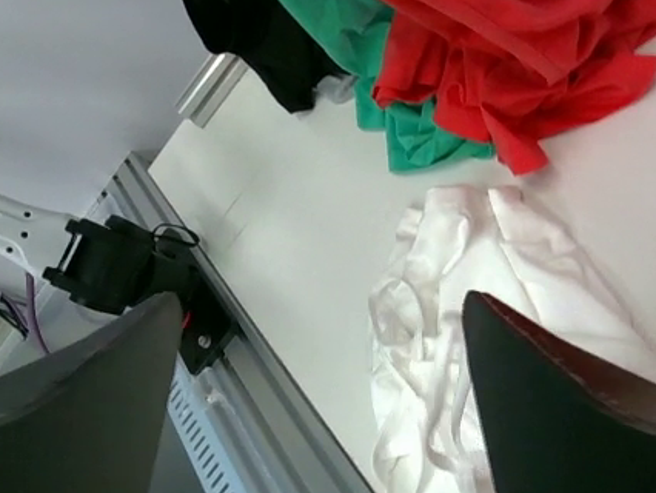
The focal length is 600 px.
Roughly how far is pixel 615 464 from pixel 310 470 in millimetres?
434

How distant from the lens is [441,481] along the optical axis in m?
0.409

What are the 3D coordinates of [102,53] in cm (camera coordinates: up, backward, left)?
(25.1, -77.0, 29.3)

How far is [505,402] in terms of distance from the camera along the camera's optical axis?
0.387 feet

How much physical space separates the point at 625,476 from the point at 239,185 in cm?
63.3

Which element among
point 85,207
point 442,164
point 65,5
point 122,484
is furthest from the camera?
point 85,207

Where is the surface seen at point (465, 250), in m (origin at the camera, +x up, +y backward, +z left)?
(-0.003, -0.436, -0.100)

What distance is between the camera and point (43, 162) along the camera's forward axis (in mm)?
816

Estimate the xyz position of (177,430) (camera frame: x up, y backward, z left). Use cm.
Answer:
(-18.0, -59.0, 14.7)

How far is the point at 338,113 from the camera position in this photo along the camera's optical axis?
0.620 metres

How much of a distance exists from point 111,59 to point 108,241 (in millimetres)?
339

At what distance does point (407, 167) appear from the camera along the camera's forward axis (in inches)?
20.38

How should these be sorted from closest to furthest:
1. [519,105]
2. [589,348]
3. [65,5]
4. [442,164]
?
[589,348]
[519,105]
[442,164]
[65,5]

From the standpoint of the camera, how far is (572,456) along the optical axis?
86 mm

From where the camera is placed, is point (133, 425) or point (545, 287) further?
point (545, 287)

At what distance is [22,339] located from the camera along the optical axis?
872mm

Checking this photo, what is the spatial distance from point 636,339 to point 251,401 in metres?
0.325

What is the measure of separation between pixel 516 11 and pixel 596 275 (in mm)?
176

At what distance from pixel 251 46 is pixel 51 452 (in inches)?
22.67

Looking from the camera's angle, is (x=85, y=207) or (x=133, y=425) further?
(x=85, y=207)

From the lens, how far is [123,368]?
0.360ft

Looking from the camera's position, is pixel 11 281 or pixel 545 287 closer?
pixel 545 287

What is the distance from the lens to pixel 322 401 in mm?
496
